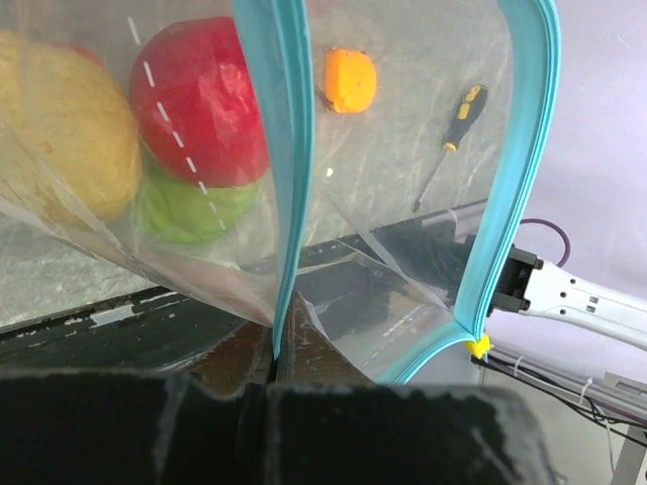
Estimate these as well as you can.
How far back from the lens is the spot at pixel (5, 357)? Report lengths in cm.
approximately 26.2 centimeters
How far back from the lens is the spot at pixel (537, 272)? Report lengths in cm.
approximately 46.7 centimeters
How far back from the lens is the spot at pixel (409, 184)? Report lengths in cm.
approximately 55.7 centimeters
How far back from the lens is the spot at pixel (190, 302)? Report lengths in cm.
approximately 35.5 centimeters
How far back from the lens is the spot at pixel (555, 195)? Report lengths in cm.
approximately 71.8 centimeters
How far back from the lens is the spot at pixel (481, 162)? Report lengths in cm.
approximately 69.1 centimeters
